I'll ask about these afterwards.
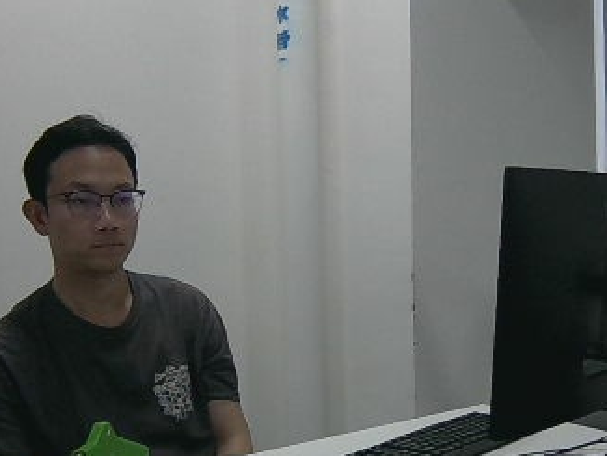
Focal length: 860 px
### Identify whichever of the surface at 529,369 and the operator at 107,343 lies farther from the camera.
Probably the operator at 107,343.

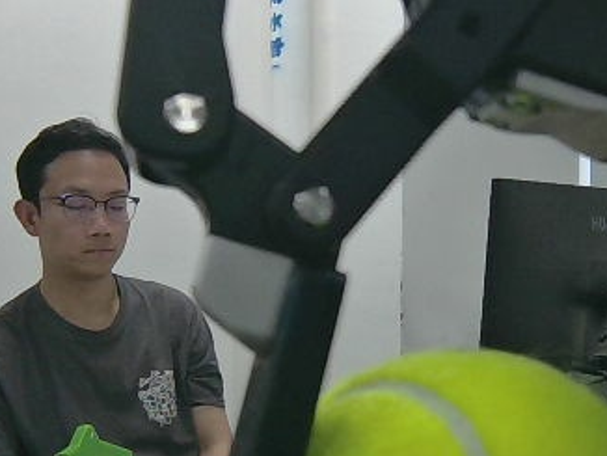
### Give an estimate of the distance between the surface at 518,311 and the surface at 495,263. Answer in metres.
Best guess: 0.08 m.

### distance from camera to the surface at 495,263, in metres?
The camera is 0.98 m from the surface at 495,263.

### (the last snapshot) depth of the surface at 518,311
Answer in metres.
Roughly 1.01 m.

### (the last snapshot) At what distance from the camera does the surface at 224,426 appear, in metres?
About 1.63 m.

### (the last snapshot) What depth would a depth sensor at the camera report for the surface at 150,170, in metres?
Around 0.11 m.

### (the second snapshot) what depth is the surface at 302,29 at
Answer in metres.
About 2.58 m.

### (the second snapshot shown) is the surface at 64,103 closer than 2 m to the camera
no

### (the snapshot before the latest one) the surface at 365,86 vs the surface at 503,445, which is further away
Probably the surface at 365,86.

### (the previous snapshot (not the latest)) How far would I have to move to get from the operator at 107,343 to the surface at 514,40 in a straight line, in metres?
Straight line: 1.68 m.

